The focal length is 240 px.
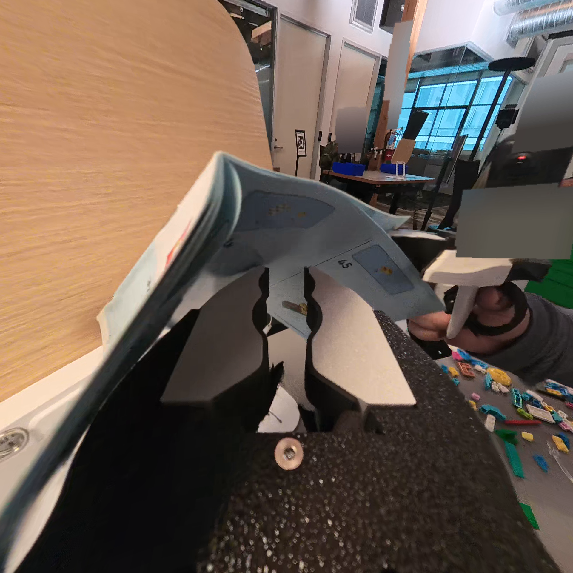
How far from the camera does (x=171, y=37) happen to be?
0.164 metres

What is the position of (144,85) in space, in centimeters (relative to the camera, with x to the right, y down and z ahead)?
(-9.0, -12.6, 15.1)

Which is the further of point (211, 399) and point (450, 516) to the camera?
point (211, 399)

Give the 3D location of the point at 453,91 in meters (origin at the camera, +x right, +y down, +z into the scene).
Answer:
(3.202, -3.733, 4.602)

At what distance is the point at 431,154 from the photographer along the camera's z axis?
15.943ft

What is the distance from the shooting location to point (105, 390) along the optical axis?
0.231 ft

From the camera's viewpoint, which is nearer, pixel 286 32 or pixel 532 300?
pixel 532 300

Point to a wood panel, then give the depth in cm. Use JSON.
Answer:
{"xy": [118, 149], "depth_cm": 14.1}

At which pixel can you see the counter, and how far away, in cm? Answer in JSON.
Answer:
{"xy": [551, 496], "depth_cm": 24.0}

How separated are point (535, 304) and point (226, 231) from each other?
28.6 centimetres

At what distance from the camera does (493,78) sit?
14.237 ft

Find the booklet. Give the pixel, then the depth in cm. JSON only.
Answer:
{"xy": [288, 229], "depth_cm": 12.0}

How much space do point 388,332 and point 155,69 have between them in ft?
0.692

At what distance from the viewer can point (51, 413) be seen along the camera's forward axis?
0.106 metres

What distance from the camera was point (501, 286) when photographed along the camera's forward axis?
18.4cm

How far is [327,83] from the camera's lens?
152.89 inches

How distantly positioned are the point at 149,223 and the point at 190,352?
0.118m

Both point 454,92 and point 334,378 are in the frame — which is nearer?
point 334,378

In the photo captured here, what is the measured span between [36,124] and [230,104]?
14.9 cm

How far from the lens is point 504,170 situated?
192 mm
